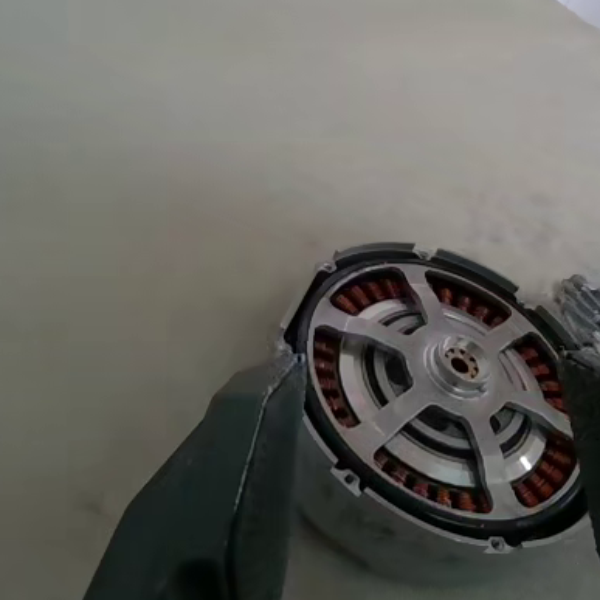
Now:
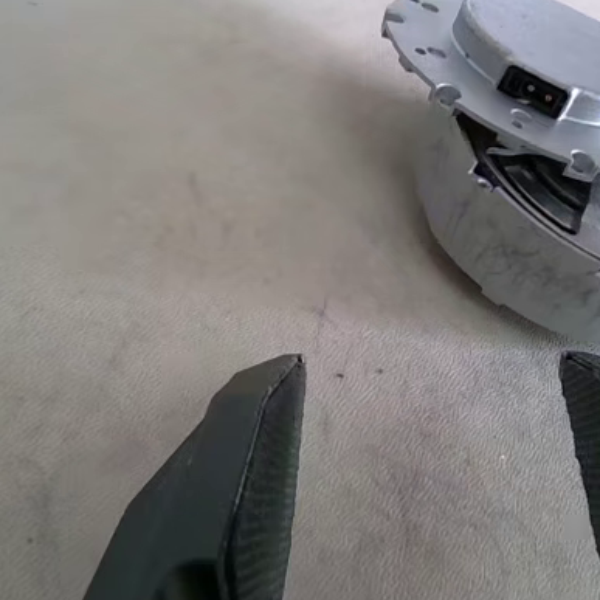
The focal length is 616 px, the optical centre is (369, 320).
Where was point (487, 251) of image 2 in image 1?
moved
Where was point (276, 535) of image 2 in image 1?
on the gripper
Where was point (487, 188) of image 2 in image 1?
moved
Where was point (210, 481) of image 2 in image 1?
on the gripper
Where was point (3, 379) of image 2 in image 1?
out of view
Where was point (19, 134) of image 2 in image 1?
out of view
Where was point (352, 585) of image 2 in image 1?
out of view
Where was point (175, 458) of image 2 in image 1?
on the gripper
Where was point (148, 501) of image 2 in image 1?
on the gripper
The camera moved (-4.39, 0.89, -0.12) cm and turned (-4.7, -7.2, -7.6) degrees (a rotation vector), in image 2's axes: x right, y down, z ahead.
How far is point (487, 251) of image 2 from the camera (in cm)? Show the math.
Same point in image 1: it moved, so can't triangulate
Depth by eye ~ 13.8 cm
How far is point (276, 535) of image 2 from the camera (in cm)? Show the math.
Same point in image 1: it moves with the camera, so can't triangulate
Depth by eye ~ 8.8 cm
